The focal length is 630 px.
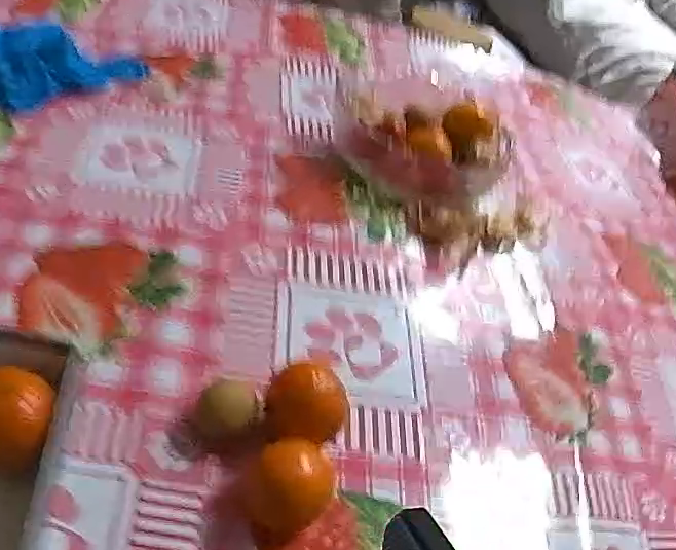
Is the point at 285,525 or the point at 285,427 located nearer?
the point at 285,525

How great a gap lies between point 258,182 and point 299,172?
0.033 m

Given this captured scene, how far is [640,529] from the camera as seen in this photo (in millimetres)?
285

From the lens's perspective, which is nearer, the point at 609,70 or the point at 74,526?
the point at 74,526

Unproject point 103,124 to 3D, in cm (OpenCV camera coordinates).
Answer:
(-15.1, -10.3, 39.3)

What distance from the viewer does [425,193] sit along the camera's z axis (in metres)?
0.404

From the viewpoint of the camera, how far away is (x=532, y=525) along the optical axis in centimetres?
26.9

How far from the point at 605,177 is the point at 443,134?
0.213 meters

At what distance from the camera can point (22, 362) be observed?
0.738ft

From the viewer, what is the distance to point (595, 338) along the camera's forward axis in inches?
14.81

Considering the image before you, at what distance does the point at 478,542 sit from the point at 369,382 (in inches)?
3.58

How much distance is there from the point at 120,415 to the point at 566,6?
181.6 centimetres

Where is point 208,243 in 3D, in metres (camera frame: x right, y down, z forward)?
(-0.069, -0.017, 0.337)

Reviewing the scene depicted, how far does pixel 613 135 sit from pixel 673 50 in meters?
1.145

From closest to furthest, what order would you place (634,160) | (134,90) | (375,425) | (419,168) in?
1. (375,425)
2. (419,168)
3. (134,90)
4. (634,160)

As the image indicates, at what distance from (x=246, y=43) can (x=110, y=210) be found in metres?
0.264

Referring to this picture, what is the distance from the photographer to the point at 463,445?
0.290m

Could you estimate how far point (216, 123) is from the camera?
424mm

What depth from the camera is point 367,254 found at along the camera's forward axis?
1.200 ft

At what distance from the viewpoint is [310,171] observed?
1.351 ft

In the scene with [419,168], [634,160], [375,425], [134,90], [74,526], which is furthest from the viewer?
[634,160]

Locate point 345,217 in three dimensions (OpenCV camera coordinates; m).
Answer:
(0.005, -0.035, 0.386)
